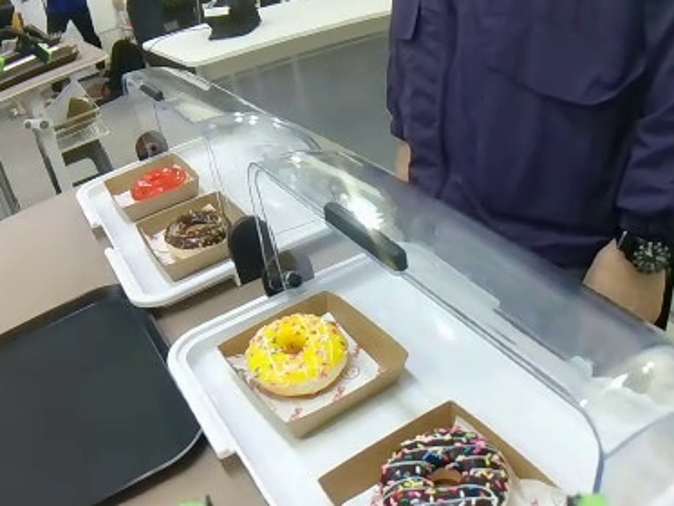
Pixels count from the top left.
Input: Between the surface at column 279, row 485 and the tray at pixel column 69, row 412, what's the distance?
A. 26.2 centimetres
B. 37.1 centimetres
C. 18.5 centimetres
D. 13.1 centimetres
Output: A. 26.2 centimetres
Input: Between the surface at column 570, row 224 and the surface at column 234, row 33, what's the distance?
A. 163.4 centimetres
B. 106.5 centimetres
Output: A. 163.4 centimetres
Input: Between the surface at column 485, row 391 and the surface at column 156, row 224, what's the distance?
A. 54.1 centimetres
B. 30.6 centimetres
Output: A. 54.1 centimetres
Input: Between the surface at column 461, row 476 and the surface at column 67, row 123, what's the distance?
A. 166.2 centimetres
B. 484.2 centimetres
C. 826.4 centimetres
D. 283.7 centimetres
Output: D. 283.7 centimetres
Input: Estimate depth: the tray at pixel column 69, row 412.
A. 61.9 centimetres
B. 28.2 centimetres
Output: A. 61.9 centimetres
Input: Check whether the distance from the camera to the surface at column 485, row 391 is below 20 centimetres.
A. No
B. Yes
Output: A. No
